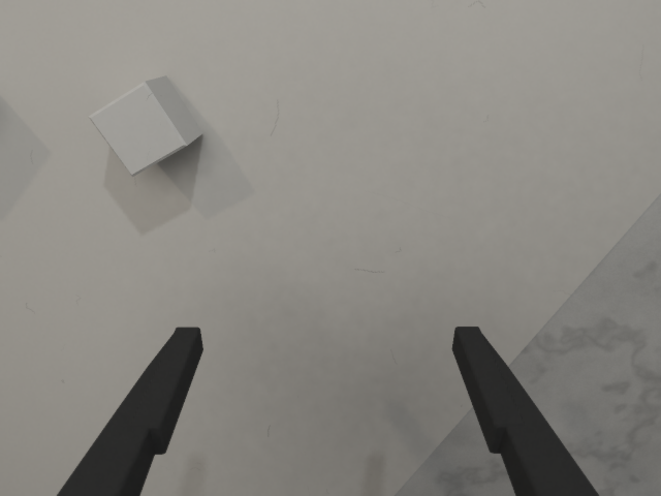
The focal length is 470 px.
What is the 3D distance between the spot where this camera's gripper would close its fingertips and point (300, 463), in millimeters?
167

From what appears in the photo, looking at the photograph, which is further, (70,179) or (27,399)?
(27,399)

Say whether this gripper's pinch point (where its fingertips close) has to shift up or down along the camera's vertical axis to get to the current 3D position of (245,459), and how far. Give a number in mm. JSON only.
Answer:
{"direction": "down", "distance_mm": 95}

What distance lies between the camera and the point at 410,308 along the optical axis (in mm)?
232

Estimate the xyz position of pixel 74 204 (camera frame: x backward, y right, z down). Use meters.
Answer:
(-0.211, -0.113, -0.019)

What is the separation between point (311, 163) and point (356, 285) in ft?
0.206

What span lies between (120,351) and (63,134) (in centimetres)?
11.0

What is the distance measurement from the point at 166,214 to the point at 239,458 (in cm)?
15.1

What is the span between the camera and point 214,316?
0.235m

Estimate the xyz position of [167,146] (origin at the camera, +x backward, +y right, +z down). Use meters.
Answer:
(-0.174, -0.060, -0.037)

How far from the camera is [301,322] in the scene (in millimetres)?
236

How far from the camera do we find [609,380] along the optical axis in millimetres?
252

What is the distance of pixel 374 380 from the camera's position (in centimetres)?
25.1

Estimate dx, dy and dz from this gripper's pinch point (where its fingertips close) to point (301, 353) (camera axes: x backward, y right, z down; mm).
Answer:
(-102, -14, 27)

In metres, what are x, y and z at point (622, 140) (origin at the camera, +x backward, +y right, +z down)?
(-0.198, 0.122, -0.045)

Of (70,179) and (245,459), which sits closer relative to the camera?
(70,179)

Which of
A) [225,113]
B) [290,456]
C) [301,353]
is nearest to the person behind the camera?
[225,113]

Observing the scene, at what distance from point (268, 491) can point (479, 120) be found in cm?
24.0

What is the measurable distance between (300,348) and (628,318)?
0.540 ft

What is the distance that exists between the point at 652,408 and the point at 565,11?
213 millimetres

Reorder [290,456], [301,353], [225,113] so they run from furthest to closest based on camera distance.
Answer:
[290,456], [301,353], [225,113]

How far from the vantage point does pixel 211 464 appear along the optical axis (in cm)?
27.7

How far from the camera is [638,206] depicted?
21.0cm

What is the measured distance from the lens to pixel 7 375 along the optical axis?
0.251 m

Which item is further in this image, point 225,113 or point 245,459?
point 245,459

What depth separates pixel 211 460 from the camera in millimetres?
275
